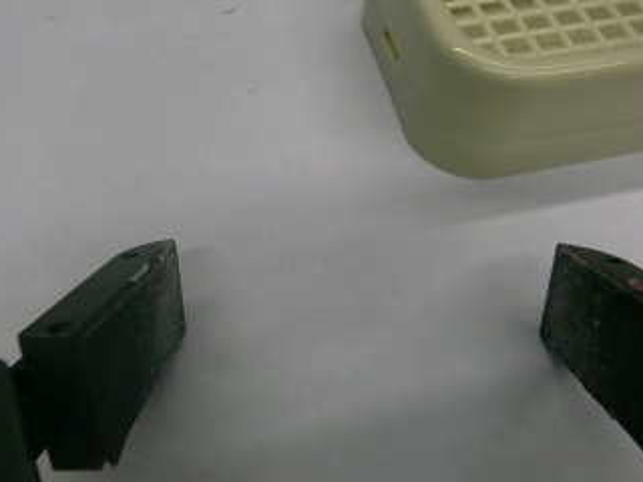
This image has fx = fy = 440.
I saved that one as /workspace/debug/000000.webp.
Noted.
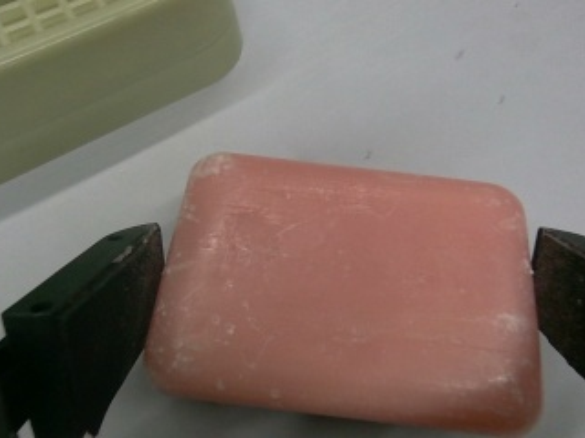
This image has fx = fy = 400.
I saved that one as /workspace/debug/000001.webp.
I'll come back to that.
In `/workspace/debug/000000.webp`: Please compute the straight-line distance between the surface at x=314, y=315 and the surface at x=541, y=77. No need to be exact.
approximately 73 millimeters
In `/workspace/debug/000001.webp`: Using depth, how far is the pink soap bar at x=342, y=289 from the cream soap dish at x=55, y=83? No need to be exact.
approximately 90 millimeters
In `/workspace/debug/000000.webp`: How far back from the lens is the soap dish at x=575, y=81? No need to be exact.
approximately 96 millimeters
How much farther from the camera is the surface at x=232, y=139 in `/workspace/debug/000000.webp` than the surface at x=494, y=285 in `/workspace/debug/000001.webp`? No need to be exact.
53 millimeters
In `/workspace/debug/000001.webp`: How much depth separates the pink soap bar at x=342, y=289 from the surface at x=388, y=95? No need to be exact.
approximately 58 millimeters
